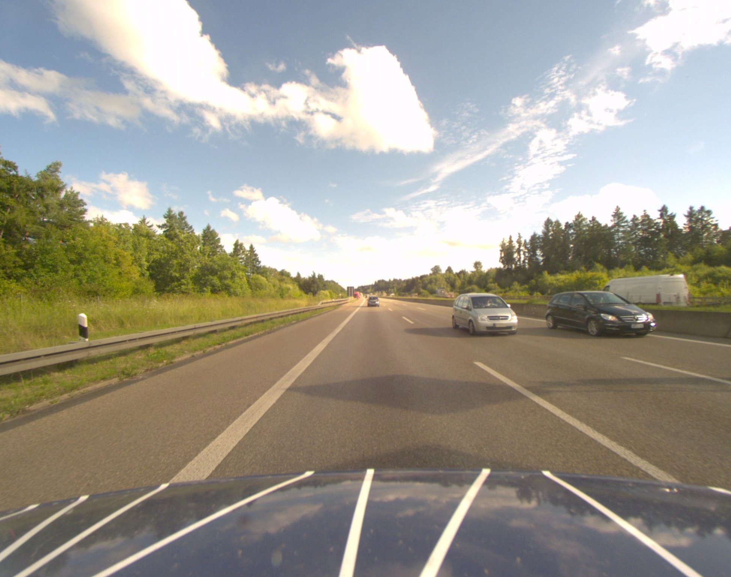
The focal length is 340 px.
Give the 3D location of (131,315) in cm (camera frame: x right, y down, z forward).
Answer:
(-941, 110, 1392)

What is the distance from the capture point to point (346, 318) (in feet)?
83.4

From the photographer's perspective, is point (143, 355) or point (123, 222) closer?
point (143, 355)

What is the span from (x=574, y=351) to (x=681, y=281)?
17.0 m

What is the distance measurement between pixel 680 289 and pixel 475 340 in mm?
17179

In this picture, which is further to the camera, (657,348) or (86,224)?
(86,224)

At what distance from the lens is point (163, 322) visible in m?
15.7

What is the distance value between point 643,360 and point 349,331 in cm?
1094

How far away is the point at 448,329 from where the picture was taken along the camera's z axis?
1586cm

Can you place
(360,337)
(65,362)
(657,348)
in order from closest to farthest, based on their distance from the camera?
(65,362) → (657,348) → (360,337)

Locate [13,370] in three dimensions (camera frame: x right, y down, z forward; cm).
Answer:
(-544, 129, 536)

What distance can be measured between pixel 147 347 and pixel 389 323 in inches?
525

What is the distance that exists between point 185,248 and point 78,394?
79.9m

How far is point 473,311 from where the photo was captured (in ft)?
45.9

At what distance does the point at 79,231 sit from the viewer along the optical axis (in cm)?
4343

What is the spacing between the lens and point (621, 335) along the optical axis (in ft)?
40.5

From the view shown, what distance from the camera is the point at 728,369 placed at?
682 centimetres

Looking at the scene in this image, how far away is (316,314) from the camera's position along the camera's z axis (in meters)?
31.3

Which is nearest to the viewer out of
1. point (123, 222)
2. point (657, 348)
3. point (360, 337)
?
point (657, 348)

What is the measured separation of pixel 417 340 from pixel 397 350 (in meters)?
2.35

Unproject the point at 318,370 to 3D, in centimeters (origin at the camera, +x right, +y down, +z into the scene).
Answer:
(-106, 189, 777)

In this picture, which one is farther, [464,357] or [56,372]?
[464,357]

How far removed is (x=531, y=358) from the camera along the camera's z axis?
848 cm
